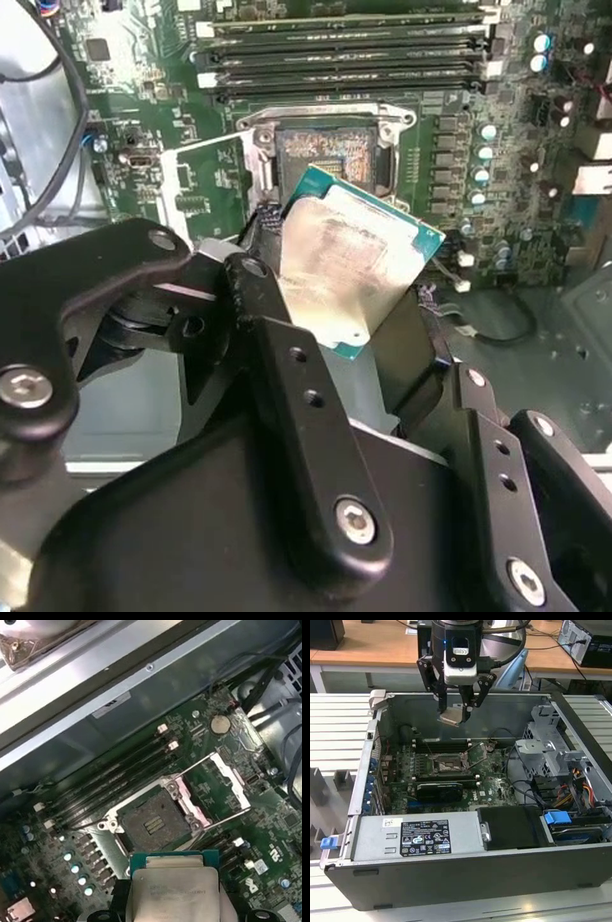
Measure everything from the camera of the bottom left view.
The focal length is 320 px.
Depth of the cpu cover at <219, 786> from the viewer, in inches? about 12.8 in
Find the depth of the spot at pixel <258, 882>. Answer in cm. about 31.5 cm
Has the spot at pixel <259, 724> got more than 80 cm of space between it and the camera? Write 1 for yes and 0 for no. 0
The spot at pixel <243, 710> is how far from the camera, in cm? about 33.7 cm
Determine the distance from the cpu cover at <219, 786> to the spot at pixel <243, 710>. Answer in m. about 0.088 m
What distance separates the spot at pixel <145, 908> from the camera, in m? about 0.153 m
